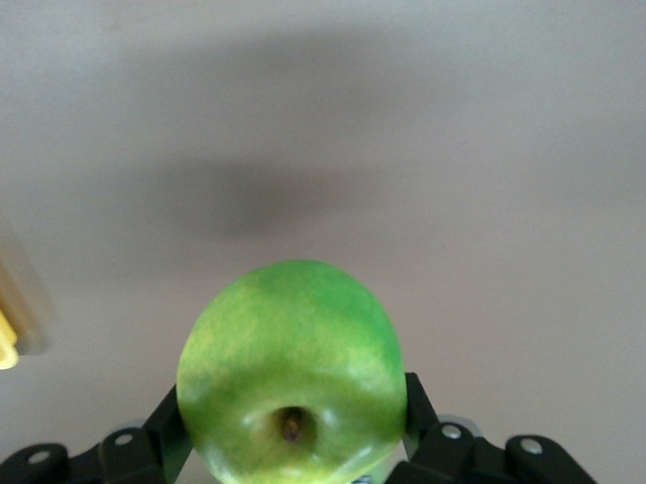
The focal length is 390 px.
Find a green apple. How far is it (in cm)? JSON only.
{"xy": [293, 380], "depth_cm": 10.9}
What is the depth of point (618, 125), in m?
0.34
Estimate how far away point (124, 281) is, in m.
0.47
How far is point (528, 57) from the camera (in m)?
0.32
